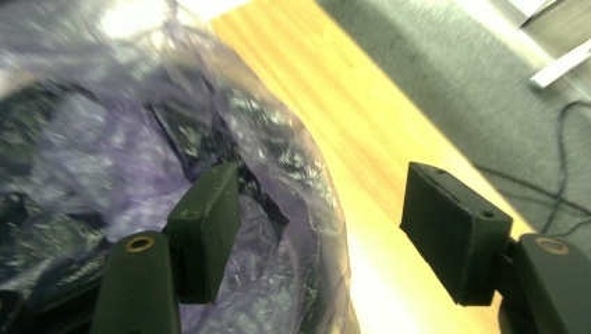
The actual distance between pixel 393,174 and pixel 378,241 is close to 11 cm.
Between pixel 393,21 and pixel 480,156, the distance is 73 cm.
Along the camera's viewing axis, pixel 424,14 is 145 cm out.
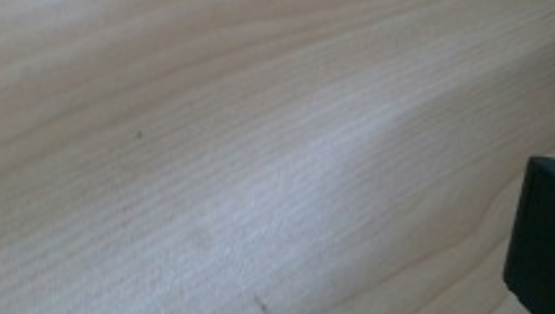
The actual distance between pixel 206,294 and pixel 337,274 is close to 4 cm.
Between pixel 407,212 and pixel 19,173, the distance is 13 cm.
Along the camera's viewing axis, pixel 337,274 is 18 cm out.
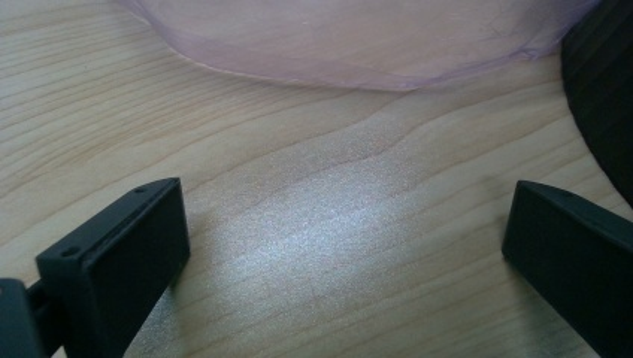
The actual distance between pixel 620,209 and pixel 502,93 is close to 5 cm.
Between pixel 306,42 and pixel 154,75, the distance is 6 cm.
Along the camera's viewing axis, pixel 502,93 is 12 cm out.
